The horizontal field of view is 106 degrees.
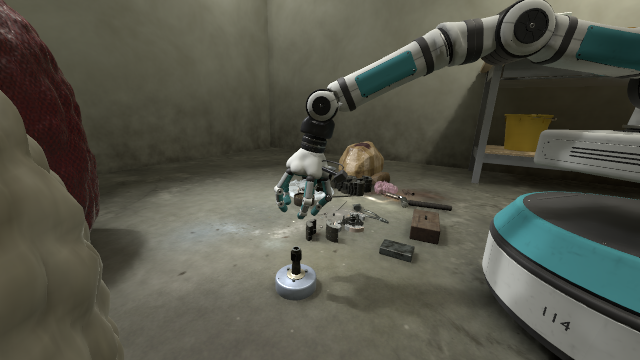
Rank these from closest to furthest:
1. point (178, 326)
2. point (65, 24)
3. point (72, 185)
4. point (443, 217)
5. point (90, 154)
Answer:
1. point (178, 326)
2. point (72, 185)
3. point (90, 154)
4. point (443, 217)
5. point (65, 24)

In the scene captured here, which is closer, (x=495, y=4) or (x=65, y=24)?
(x=65, y=24)

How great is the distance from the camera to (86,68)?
163.1 cm

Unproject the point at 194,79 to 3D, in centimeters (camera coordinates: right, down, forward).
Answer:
(-118.0, -94.5, 230.5)

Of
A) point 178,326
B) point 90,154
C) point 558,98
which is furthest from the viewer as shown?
point 558,98

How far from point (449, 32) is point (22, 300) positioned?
0.663 m

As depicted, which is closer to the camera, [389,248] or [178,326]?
[178,326]

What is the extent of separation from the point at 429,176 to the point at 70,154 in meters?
2.079

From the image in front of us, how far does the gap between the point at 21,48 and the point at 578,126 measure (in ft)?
10.089

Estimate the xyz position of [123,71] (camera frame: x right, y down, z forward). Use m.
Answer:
(-1.453, -0.802, 1.812)

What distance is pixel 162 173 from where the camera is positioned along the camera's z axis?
6.049 ft

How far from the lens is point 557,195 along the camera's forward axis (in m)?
0.714

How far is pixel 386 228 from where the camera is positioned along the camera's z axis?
3.466 ft

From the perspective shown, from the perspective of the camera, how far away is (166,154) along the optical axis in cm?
217.8

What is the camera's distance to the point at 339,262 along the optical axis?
0.802m

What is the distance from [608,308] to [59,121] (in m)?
1.244

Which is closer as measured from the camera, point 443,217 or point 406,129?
point 443,217

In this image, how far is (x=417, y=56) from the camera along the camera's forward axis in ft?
1.610

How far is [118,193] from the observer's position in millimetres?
1383

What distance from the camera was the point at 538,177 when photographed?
2102 mm

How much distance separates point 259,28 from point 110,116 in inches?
76.37

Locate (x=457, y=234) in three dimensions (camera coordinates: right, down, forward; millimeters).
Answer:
(573, 227, 1022)

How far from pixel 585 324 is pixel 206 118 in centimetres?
274.9
